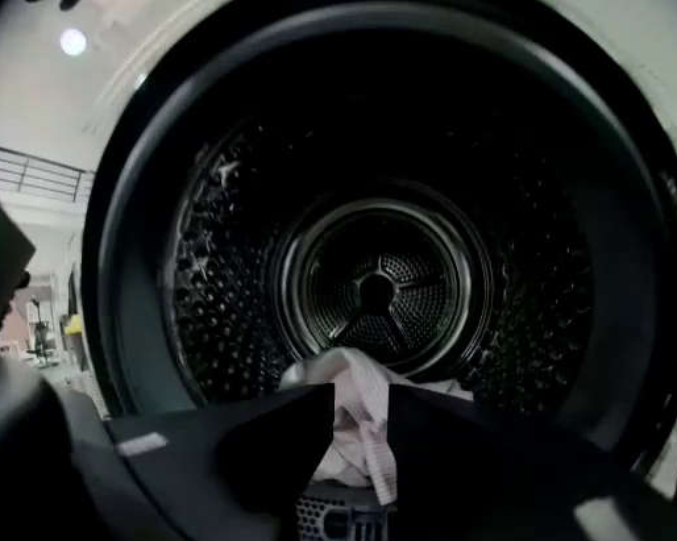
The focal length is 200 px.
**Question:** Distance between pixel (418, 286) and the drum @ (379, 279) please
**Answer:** 98 millimetres

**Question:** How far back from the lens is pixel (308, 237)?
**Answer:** 517 millimetres

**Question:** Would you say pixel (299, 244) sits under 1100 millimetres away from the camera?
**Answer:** yep

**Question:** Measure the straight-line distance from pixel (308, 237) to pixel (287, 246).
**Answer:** 59 millimetres

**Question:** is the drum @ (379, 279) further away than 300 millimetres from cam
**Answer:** yep

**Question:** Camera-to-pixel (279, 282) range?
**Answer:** 516 millimetres

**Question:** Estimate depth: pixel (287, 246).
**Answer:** 512 millimetres

